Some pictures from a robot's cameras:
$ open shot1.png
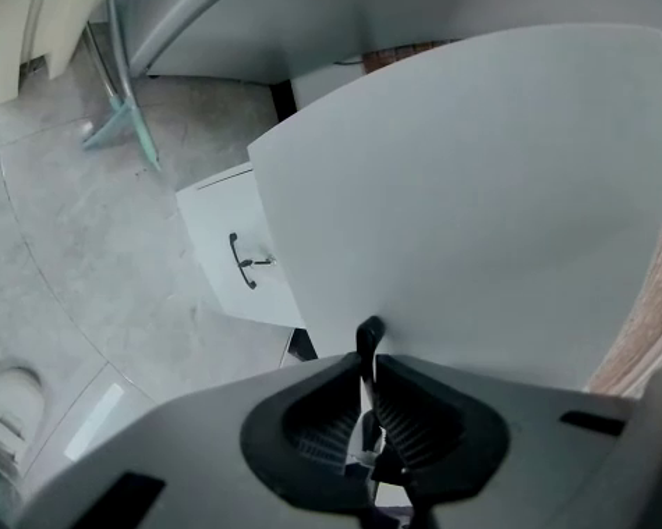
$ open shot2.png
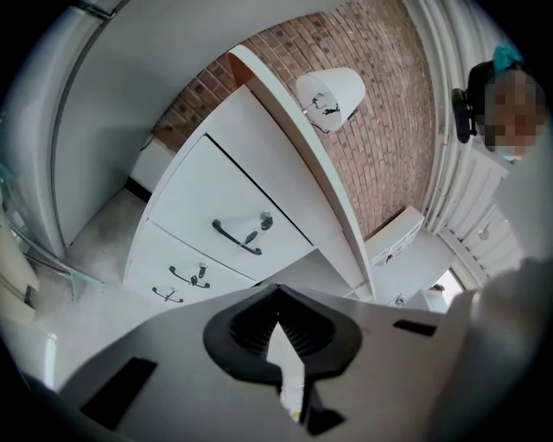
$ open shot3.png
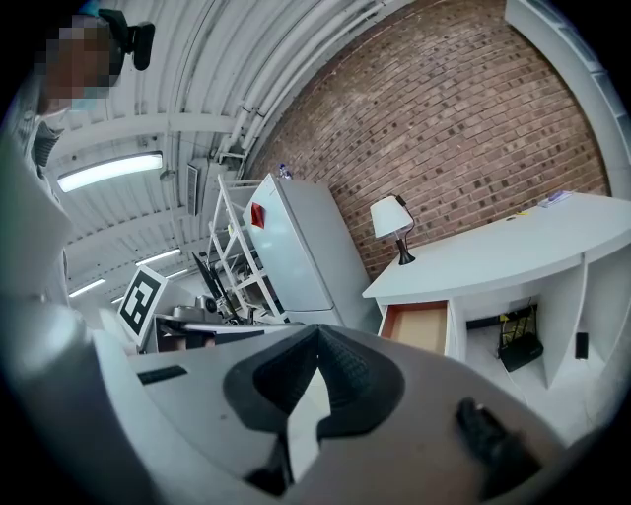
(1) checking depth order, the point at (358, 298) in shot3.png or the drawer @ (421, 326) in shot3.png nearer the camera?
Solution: drawer @ (421, 326) in shot3.png
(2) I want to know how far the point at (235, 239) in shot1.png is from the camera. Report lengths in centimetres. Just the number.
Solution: 38.2
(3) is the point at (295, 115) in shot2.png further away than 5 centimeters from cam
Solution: yep
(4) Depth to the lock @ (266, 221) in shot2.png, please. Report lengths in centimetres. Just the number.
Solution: 20.9
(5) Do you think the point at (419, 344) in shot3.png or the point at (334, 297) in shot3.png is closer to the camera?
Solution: point at (419, 344) in shot3.png
